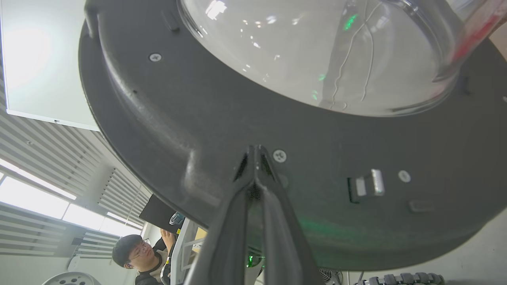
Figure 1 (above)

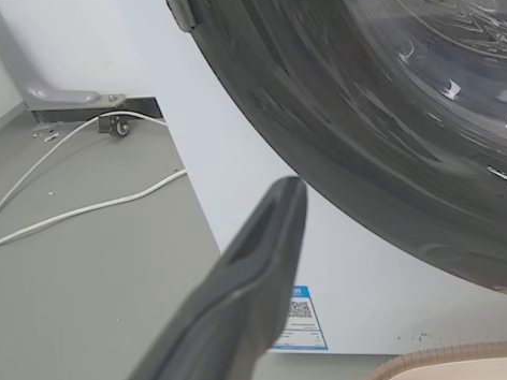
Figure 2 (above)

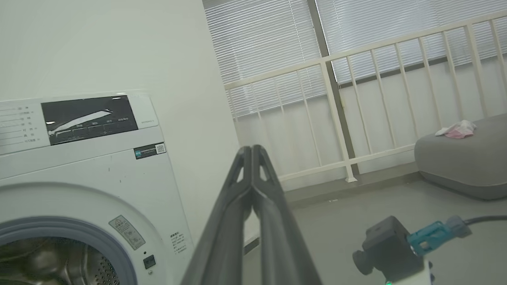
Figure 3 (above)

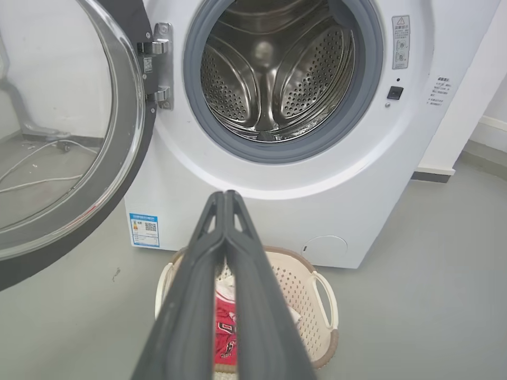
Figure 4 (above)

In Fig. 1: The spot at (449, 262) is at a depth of 0.40 m.
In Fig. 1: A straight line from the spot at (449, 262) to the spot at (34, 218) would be 3.34 m long.
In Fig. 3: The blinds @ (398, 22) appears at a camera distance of 1.68 m.
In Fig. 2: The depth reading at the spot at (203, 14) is 0.34 m.
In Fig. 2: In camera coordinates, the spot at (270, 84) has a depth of 0.36 m.
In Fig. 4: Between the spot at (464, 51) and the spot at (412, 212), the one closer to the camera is the spot at (464, 51).
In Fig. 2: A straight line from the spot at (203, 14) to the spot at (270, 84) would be 0.06 m long.
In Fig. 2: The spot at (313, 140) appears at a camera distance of 0.37 m.
